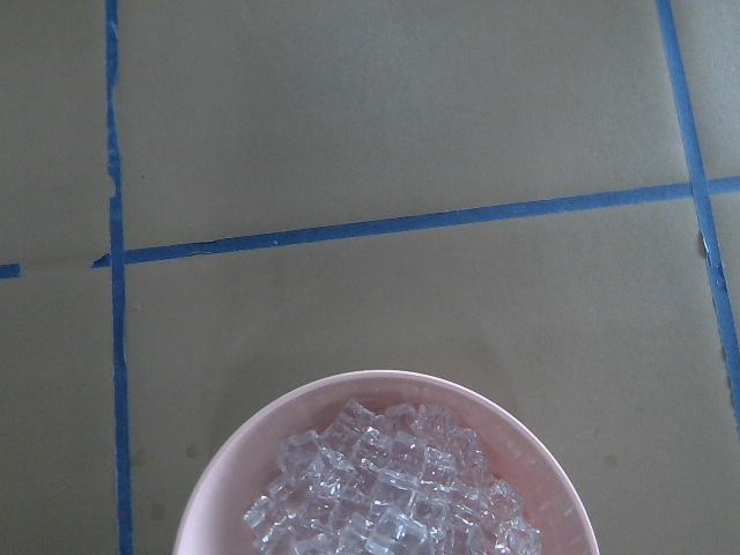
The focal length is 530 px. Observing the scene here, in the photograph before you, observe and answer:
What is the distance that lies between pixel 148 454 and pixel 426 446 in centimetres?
19.1

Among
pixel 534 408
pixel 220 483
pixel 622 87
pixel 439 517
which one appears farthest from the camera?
pixel 622 87

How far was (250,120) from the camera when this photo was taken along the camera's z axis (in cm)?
38.8

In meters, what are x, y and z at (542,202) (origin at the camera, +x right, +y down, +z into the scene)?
(0.118, -0.050, 0.367)

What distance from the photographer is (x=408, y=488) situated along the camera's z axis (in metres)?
0.30

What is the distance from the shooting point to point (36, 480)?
1.193 feet

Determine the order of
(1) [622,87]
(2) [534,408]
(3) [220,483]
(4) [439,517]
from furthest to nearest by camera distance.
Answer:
(1) [622,87], (2) [534,408], (4) [439,517], (3) [220,483]

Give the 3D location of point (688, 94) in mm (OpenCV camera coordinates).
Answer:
(221, -126, 371)

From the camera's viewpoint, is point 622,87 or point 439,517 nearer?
point 439,517

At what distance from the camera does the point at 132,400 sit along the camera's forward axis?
1.203 feet

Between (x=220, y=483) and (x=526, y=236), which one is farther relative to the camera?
(x=526, y=236)

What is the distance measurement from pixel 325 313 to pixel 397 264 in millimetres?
60

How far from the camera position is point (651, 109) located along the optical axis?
37.1cm

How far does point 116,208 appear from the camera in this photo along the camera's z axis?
1.264ft

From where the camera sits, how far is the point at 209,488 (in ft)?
0.87

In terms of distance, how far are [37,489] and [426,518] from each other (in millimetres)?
266

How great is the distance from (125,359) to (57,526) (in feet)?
0.39

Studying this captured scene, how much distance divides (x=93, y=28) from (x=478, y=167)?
309 millimetres

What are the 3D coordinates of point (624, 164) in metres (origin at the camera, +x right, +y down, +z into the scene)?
(0.174, -0.076, 0.367)

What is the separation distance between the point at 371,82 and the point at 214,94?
116mm

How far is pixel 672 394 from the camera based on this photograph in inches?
13.63

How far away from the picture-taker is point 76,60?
403mm
